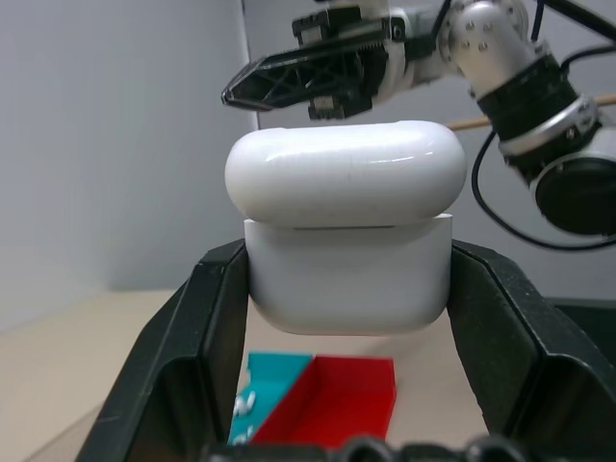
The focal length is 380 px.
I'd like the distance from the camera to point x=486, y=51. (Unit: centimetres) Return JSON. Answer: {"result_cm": 25.8}
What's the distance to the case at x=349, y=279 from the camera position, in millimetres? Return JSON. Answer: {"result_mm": 87}
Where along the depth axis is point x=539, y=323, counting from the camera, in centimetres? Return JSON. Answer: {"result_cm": 6.1}
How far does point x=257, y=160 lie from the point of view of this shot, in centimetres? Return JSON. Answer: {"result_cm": 7.6}
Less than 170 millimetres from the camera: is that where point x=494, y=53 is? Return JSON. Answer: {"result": false}
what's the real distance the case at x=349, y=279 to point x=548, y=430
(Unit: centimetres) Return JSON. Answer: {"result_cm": 4.5}
